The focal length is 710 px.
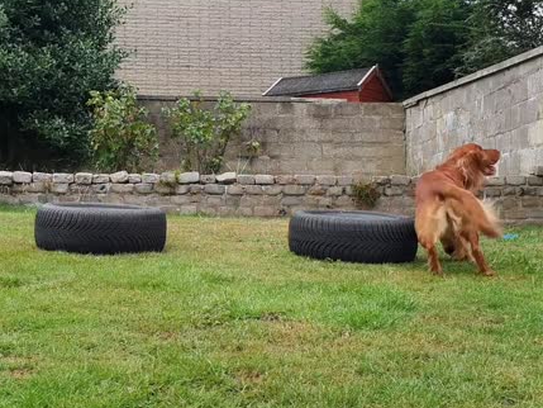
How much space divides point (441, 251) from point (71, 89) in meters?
7.73

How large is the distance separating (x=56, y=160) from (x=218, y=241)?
6830mm

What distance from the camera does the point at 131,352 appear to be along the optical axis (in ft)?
9.37

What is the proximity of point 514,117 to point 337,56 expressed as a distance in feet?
27.5

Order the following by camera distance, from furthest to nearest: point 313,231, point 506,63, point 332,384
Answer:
point 506,63 → point 313,231 → point 332,384

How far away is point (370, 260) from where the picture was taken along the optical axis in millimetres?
5434

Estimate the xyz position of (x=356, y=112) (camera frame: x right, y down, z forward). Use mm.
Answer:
(1536, -1666, 12982)

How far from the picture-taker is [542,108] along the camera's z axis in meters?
9.40

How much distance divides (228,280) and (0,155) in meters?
9.43

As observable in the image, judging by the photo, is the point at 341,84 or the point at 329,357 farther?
the point at 341,84

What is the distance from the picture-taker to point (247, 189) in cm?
1019

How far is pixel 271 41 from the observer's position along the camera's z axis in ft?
61.6

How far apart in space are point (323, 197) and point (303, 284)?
19.1ft

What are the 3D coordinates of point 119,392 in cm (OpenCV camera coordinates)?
(-51, 63, 238)

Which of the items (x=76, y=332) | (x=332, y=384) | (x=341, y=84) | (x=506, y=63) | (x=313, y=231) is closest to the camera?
(x=332, y=384)

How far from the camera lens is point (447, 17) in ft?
52.8

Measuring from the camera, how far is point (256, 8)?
18672 millimetres

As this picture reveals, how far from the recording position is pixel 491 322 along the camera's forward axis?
3.54 meters

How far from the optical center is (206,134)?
460 inches

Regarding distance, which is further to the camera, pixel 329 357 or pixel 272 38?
pixel 272 38

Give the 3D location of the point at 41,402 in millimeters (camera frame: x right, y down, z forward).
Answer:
(-747, 642, 2286)

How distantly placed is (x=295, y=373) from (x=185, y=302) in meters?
1.23

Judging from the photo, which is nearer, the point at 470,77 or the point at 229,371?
the point at 229,371
